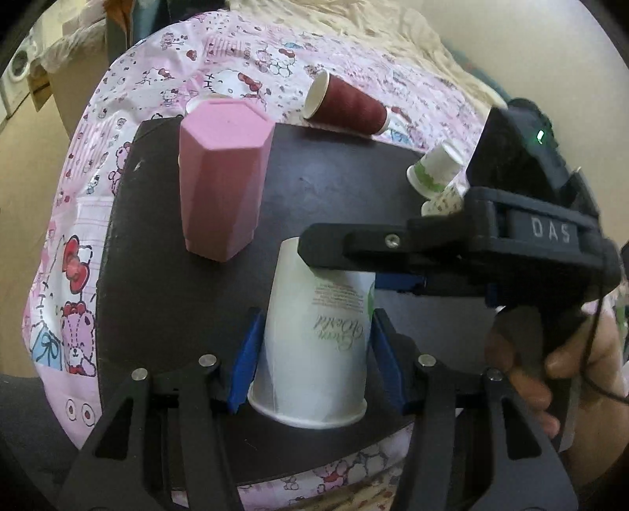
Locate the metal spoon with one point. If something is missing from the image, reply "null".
null
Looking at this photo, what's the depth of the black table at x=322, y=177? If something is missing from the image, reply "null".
28.5 centimeters
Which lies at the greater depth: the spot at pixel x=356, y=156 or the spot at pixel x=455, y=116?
the spot at pixel x=455, y=116
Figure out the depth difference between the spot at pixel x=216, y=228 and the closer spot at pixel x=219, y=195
2.9 centimeters
